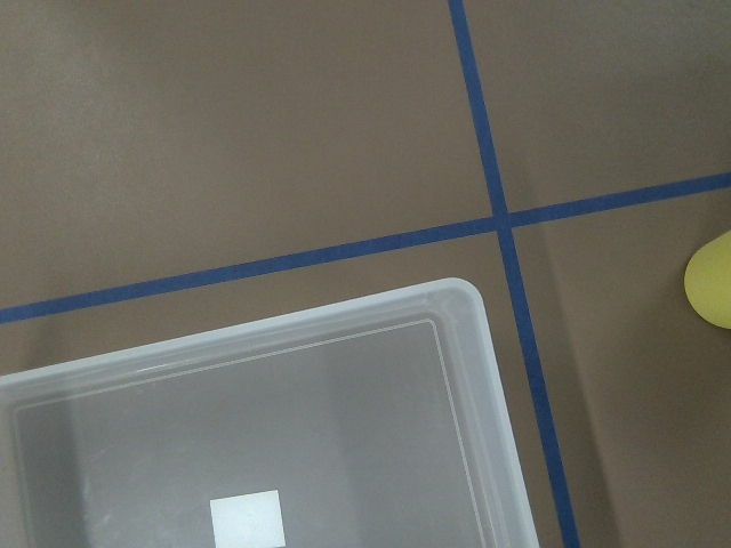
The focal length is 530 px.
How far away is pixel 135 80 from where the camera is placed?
377 mm

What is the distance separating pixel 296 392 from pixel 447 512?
0.122 m

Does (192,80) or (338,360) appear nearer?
(338,360)

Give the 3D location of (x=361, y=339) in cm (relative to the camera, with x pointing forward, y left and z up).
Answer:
(35.0, 0.3, -4.1)

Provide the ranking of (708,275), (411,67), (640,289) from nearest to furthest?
1. (708,275)
2. (640,289)
3. (411,67)

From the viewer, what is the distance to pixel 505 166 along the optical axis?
0.359 meters

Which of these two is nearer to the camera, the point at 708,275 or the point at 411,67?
the point at 708,275

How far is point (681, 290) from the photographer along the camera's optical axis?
1.134 ft

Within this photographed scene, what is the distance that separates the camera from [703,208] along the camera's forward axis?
1.149ft

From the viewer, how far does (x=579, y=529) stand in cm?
33.2

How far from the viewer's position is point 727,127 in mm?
355

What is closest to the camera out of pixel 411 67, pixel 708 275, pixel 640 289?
pixel 708 275

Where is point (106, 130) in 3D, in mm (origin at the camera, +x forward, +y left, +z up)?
(374, 183, 103)

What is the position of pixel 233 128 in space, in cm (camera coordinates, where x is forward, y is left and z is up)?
(37.0, 9.2, 10.4)

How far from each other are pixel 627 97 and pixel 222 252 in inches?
11.61

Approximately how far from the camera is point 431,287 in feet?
0.828

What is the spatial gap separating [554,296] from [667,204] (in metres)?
0.097

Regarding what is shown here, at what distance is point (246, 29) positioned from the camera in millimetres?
378

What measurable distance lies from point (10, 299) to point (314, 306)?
0.210 meters

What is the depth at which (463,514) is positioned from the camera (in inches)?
13.19

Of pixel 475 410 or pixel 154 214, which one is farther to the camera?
pixel 154 214

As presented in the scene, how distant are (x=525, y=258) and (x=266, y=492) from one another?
22.7cm

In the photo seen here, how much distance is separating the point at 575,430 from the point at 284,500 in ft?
0.625
